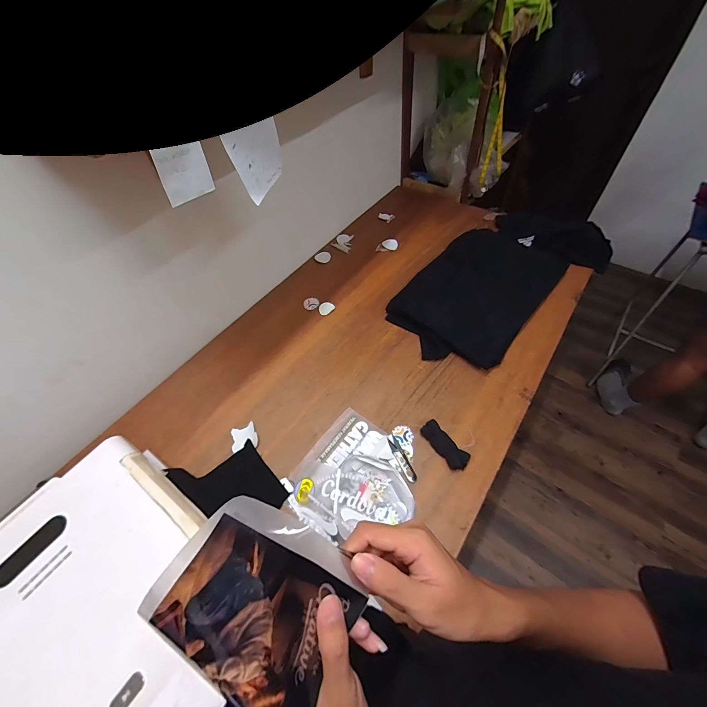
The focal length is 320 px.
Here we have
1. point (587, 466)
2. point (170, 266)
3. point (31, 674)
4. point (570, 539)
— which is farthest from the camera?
point (587, 466)

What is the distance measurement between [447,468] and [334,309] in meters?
0.61

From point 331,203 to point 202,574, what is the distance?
1572 millimetres

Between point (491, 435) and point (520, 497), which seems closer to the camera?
point (491, 435)

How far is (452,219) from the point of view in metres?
1.37

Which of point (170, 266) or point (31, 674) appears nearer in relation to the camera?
point (31, 674)

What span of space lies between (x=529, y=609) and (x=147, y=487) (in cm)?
64.7

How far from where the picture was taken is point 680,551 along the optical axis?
4.302ft

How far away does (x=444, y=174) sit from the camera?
1392 mm

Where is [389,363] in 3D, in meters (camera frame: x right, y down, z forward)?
(0.105, 0.029, 0.955)

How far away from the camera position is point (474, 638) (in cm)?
24.4

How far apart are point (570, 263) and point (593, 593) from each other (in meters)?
1.11

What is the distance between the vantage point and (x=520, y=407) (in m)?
0.86

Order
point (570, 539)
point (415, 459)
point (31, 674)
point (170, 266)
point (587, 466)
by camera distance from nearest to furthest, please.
point (31, 674) < point (415, 459) < point (170, 266) < point (570, 539) < point (587, 466)

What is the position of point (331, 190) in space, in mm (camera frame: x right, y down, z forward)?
(-101, -748, 1490)

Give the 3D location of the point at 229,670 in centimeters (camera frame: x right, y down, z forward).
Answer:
(-7.9, 20.3, 20.8)

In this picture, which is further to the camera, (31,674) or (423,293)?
(423,293)

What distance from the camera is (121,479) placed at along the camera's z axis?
63.1 cm

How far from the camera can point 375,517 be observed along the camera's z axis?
70.3 centimetres

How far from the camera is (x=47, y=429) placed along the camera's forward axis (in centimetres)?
81.5

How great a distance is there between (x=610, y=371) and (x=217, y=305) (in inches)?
75.90

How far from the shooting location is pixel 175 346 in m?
1.00

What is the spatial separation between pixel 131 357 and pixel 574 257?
1444 mm
